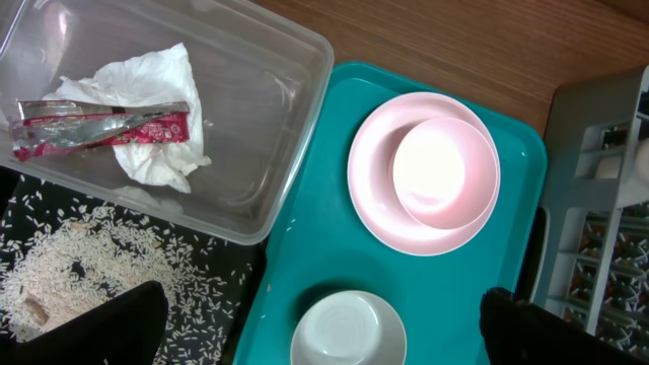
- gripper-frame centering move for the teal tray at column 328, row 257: 0.3 centimetres to the right, then 16.9 centimetres down
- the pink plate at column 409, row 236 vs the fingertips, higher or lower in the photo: higher
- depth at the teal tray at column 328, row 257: 37.7 centimetres
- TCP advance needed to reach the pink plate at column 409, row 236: 24.5 centimetres
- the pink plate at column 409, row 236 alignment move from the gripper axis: 9.6 centimetres to the right, then 15.1 centimetres down
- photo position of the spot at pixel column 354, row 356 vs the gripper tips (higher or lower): lower
